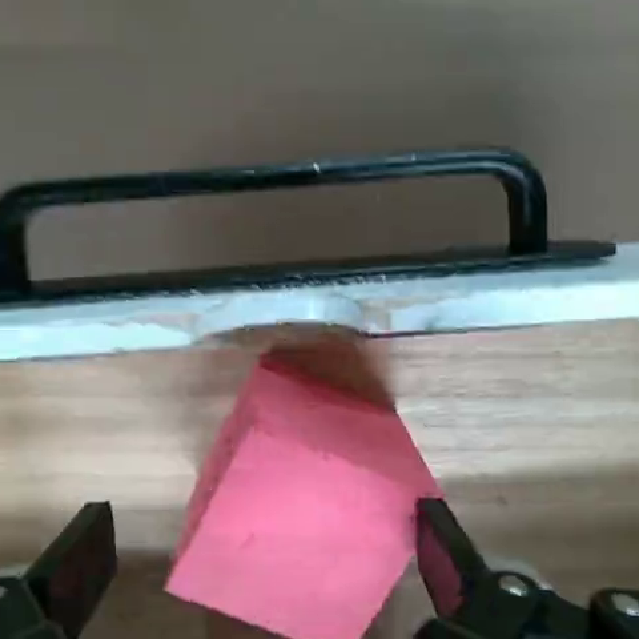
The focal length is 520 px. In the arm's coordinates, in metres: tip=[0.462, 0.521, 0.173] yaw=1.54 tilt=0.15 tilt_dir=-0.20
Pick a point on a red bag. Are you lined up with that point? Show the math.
Red bag: pixel (305, 507)
Where the gripper would land: (270, 502)
Offset right in the image: about 0.012 m
Offset up in the image: about 0.010 m
Image right, in the arm's axes = (cos(yaw), sin(yaw)) = (cos(1.54), sin(1.54)) = (0.031, 1.000)
Image up, in the arm's axes = (-sin(yaw), cos(yaw)) = (-1.000, 0.031)
Move = offset right * image right + offset up * image up = 0.012 * (0.031, 1.000) + 0.010 * (-1.000, 0.031) = (-0.010, 0.012) m
New position = tip + move = (0.462, 0.521) + (-0.010, 0.012) = (0.452, 0.533) m
Length of the move = sqrt((-0.010)^2 + 0.012^2) = 0.016 m
Lined up (within 0.02 m)? 0.016 < 0.02, so yes
